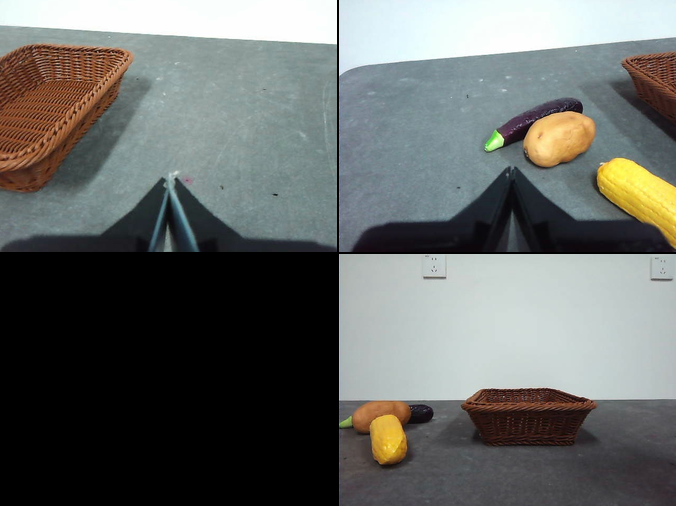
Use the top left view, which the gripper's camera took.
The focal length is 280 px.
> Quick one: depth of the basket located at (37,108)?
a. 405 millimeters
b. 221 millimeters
a. 405 millimeters
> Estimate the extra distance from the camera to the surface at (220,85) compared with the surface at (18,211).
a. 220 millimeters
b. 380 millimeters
a. 220 millimeters
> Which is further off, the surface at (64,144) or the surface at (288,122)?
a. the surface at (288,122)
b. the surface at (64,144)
a. the surface at (288,122)
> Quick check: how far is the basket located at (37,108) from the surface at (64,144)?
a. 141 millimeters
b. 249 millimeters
a. 141 millimeters
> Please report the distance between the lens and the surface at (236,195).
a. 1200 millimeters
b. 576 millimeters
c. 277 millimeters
c. 277 millimeters
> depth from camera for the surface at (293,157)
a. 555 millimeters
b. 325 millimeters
b. 325 millimeters
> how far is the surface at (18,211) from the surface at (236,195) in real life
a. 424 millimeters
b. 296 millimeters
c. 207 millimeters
c. 207 millimeters
